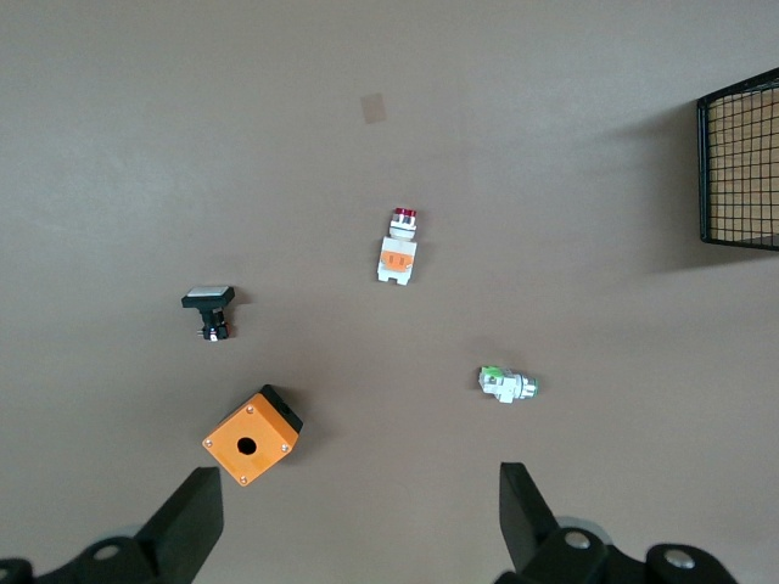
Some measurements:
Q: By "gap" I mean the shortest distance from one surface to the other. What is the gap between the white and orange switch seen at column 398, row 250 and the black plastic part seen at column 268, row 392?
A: 190 millimetres
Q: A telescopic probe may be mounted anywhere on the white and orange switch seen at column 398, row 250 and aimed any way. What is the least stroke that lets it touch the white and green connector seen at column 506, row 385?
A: 133 millimetres
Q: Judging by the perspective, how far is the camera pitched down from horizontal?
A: 79 deg
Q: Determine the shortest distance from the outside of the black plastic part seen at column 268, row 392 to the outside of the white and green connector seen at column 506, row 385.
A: 217 millimetres
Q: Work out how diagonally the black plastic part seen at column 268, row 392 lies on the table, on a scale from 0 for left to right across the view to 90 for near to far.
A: 48 deg
